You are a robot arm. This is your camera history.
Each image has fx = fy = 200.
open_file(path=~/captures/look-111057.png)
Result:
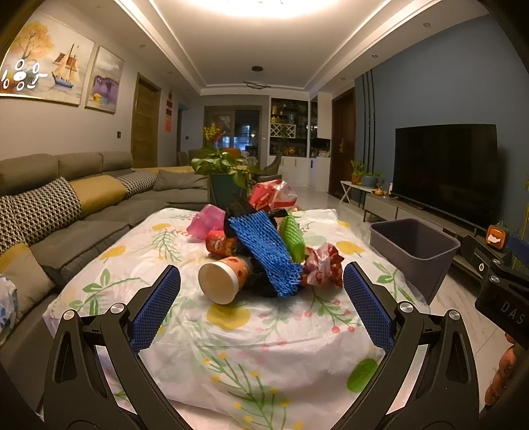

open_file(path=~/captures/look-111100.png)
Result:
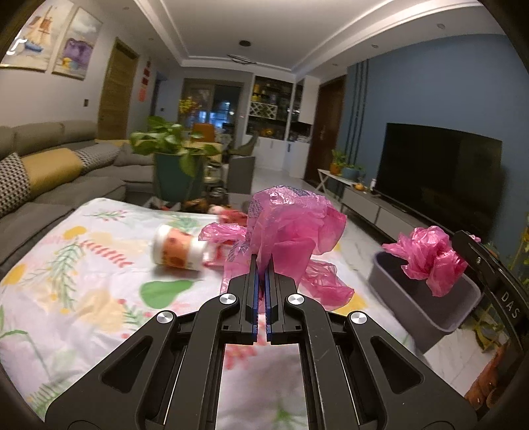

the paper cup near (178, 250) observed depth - 281 mm
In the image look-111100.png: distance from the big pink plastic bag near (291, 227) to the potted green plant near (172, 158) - 508 mm
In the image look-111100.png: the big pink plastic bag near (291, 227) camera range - 126 mm
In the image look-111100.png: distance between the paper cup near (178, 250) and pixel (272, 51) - 4266 mm
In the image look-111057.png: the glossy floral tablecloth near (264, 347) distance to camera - 226 mm
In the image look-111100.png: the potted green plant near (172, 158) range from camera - 522 mm
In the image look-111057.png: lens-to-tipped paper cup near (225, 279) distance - 298 mm
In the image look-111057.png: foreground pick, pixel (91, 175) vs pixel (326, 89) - Pixel (91, 175)
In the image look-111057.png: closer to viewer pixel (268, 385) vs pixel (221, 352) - Pixel (268, 385)
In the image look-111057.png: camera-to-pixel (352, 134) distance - 3424 mm
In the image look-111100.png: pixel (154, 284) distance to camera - 256 mm
